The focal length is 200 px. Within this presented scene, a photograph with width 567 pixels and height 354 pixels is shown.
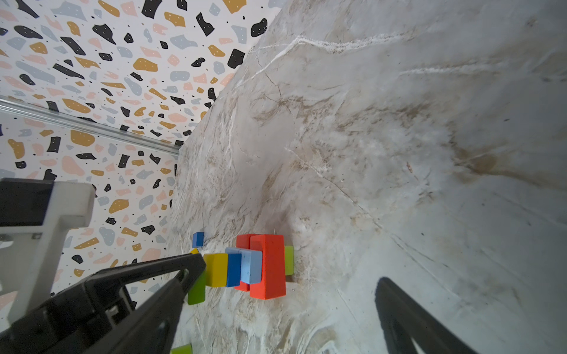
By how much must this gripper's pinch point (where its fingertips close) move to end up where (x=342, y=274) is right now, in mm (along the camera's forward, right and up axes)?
(94, 61, -37)

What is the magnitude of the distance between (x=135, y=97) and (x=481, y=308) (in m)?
0.827

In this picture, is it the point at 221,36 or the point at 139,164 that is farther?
the point at 139,164

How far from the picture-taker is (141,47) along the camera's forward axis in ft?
1.603

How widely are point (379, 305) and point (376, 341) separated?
0.098m

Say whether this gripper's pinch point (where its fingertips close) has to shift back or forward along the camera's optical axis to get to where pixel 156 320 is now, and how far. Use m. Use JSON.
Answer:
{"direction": "back", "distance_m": 0.019}

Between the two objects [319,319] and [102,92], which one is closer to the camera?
[319,319]

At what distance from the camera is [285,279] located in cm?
22.1

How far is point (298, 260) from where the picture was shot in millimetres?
234

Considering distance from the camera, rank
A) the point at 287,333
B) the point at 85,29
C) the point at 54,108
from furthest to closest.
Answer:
the point at 54,108 > the point at 85,29 > the point at 287,333

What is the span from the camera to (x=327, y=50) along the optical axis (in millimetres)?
264

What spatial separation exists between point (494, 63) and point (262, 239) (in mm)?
232

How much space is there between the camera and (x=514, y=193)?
0.386 ft

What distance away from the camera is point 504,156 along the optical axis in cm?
12.4

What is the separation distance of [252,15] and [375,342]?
0.548 meters

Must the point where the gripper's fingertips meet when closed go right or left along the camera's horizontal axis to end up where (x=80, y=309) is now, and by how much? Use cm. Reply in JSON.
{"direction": "left", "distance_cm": 12.6}

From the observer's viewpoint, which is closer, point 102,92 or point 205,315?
point 205,315

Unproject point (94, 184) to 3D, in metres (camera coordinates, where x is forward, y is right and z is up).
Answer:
(0.695, -0.650, -0.030)

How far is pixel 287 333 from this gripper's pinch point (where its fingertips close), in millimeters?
177

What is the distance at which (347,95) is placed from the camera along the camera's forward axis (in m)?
0.225

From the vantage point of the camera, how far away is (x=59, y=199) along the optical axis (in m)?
0.142

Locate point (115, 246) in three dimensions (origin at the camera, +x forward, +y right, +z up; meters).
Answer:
(0.687, -0.568, -0.231)

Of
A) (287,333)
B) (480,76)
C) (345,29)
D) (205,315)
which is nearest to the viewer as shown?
(480,76)

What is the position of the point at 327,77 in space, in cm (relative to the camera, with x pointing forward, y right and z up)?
(25.5, 6.2, 11.7)

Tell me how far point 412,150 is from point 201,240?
17.49 inches

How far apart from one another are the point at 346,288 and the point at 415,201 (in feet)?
0.312

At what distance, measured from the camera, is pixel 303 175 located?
25.3 cm
